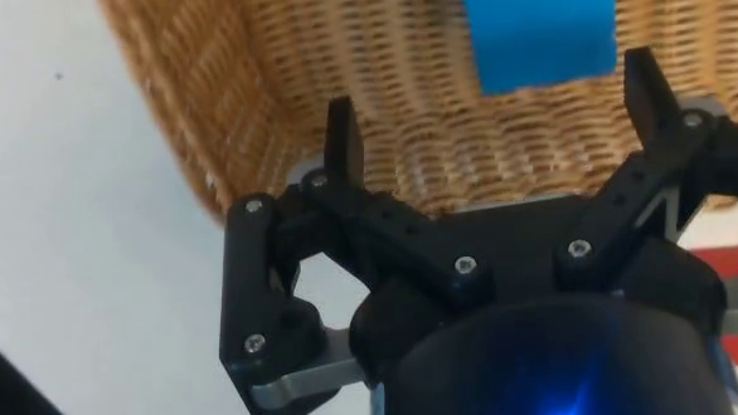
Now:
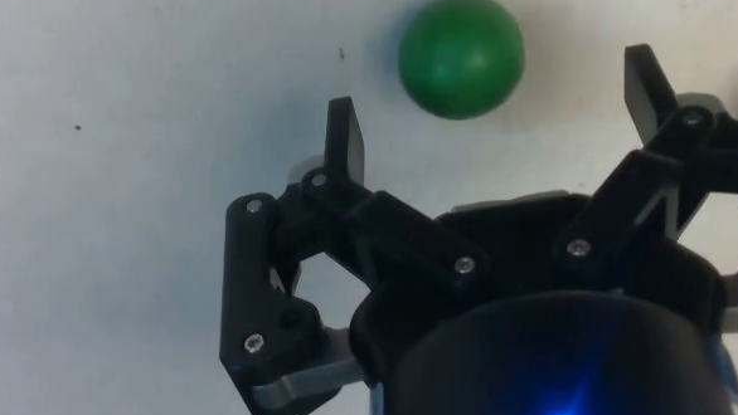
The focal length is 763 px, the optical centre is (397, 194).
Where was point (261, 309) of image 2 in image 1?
on the gripper
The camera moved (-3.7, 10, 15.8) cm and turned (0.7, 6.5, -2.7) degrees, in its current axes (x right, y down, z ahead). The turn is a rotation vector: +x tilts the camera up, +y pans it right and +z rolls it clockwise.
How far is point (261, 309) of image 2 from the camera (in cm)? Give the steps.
In image 1: it moves with the camera, so can't triangulate
Depth by eye ≈ 15.1 cm
